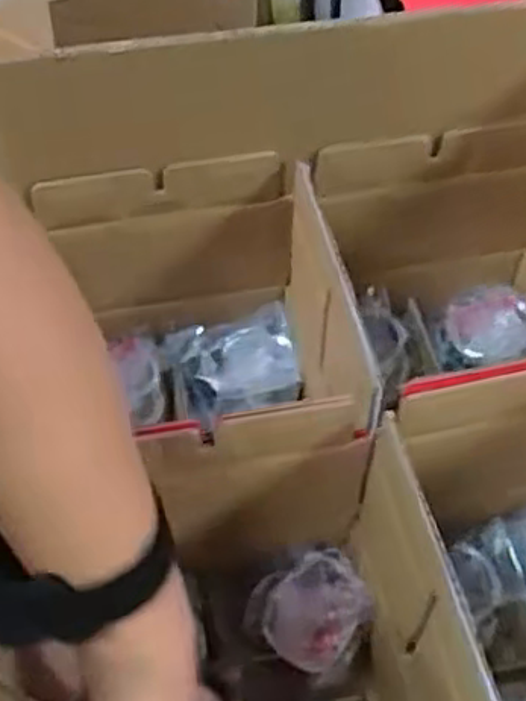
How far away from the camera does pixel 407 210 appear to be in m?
0.60

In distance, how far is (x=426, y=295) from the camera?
0.69 meters

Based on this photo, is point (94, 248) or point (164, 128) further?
point (94, 248)

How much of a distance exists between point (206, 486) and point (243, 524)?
64 mm

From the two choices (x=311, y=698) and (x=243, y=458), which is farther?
(x=311, y=698)

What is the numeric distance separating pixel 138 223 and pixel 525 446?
0.877ft

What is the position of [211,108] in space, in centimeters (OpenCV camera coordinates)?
(-3.0, -13.9, 50.7)

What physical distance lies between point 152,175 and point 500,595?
33.0cm

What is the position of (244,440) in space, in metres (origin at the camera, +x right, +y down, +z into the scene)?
(-0.009, 0.045, 0.455)

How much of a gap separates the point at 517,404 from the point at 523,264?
0.689 ft

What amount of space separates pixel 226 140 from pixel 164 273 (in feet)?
0.39

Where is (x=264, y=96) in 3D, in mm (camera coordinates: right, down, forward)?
(1, -145, 506)

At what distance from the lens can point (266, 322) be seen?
2.117 feet

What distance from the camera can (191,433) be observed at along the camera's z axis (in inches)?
17.33

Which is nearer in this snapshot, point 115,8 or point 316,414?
point 316,414

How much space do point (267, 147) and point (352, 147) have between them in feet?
0.17

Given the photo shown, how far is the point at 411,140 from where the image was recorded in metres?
0.55

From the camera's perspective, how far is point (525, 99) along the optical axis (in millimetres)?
539

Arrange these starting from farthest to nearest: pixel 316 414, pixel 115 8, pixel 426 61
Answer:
pixel 115 8, pixel 426 61, pixel 316 414

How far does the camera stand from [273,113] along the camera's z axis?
1.696 feet

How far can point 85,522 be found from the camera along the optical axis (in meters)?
0.33

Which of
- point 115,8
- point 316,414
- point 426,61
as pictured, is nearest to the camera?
point 316,414

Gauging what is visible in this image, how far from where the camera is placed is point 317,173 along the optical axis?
55.7cm
